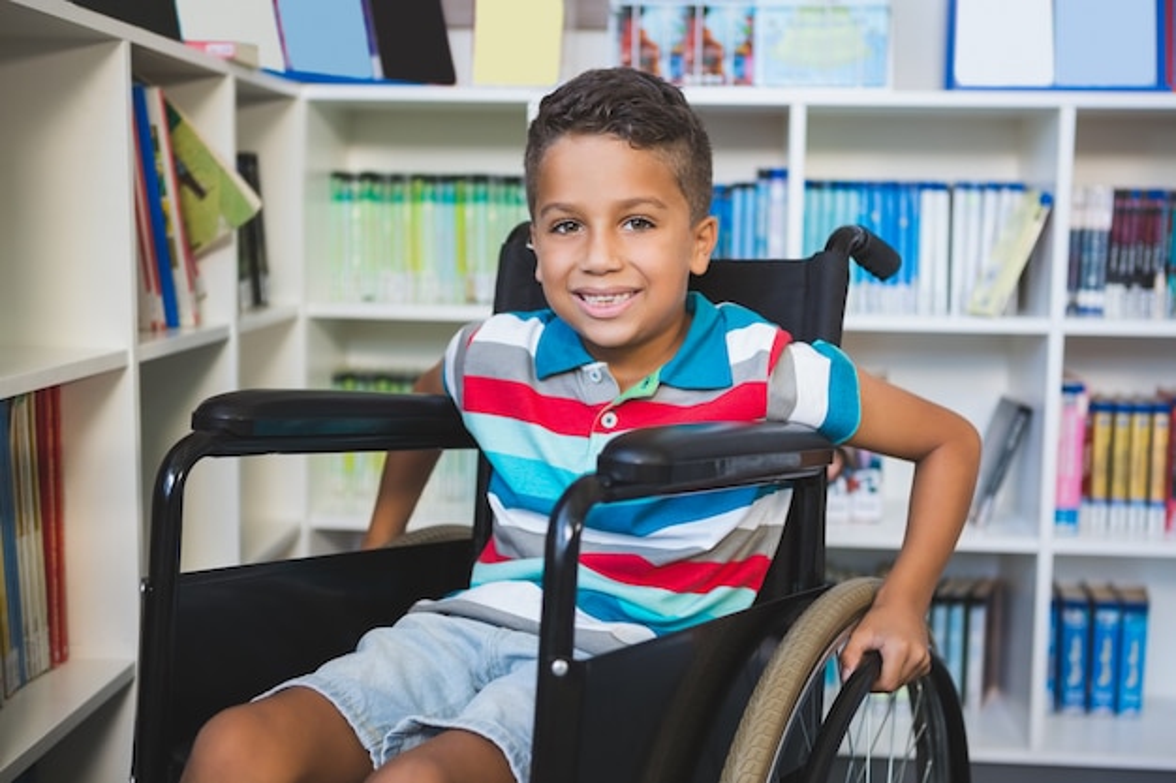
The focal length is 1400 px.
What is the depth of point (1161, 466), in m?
2.561
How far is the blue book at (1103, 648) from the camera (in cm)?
264.3
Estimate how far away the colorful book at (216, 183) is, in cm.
210.7
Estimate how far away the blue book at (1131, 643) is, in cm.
264.1
